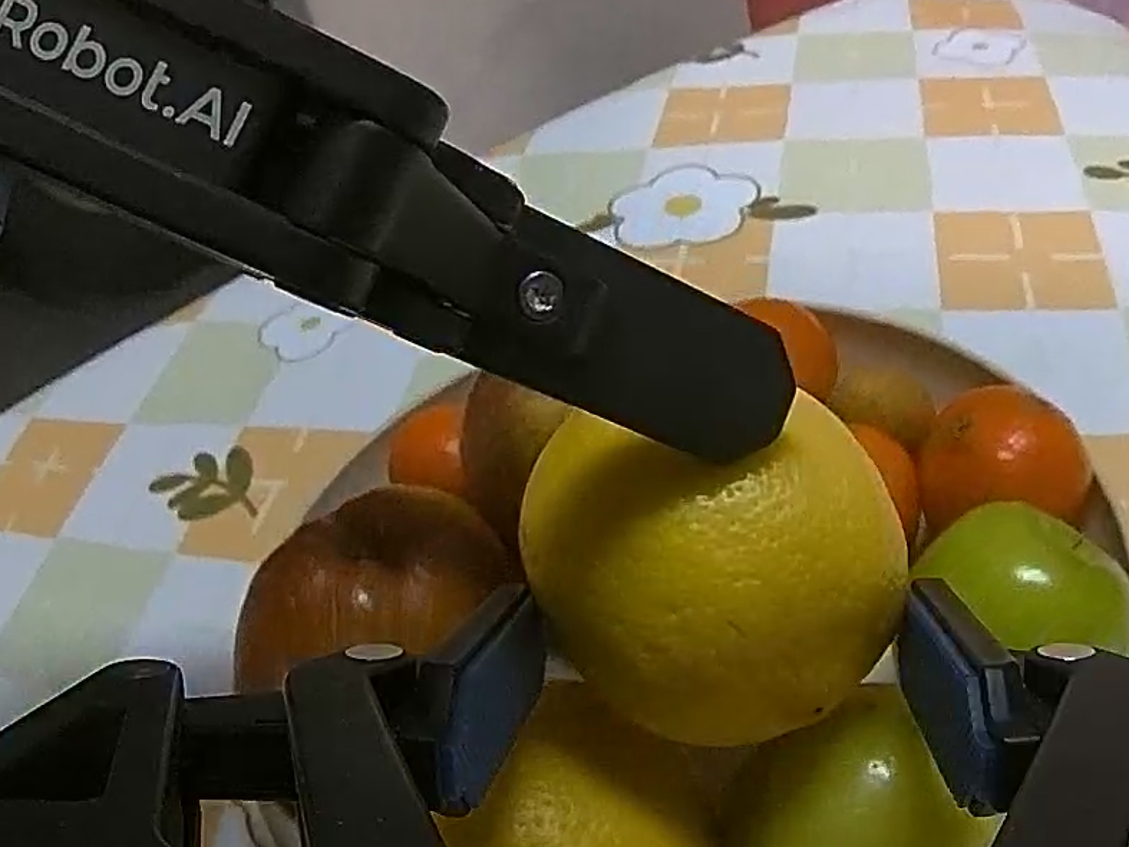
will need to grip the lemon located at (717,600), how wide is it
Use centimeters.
approximately 4.7 cm

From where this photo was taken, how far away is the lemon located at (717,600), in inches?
approximately 4.8 in

